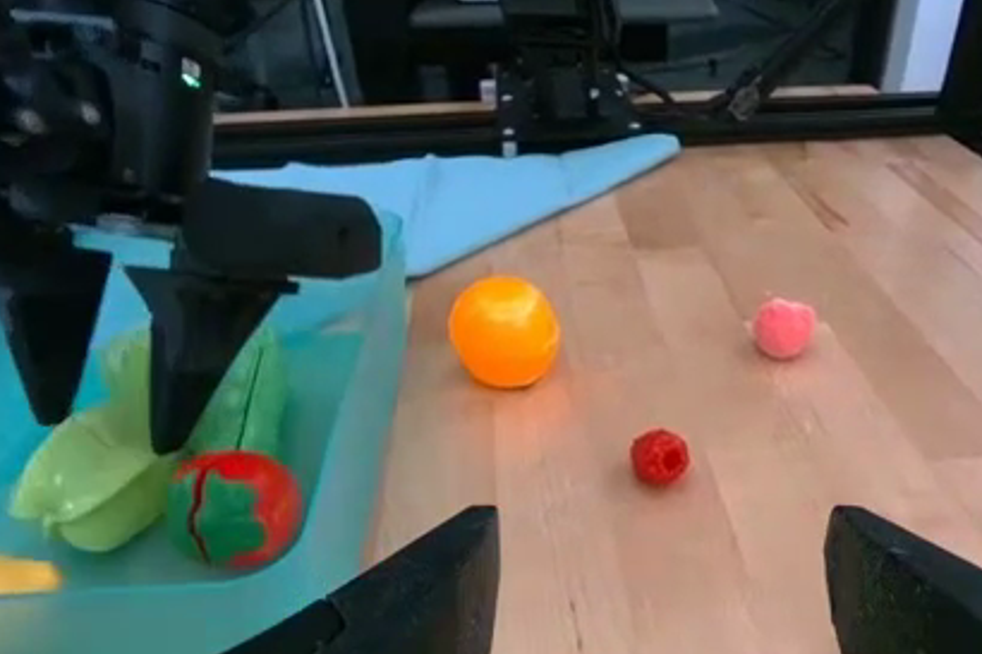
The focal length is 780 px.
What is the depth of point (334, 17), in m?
0.905
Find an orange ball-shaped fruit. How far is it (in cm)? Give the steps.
Location: (501, 312)
Edge pixels: (479, 280), (530, 383)
Apparent size = √((530 - 479)² + (383 - 280)²) = 115 px
True size ≈ 5.6 cm
Distance from the camera = focal length × true size / apparent size = 780 × 5.6 / 115 = 38.0 cm
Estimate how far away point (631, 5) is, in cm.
94.3
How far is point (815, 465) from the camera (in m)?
0.343
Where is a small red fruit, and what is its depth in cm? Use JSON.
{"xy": [662, 453], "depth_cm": 32.4}
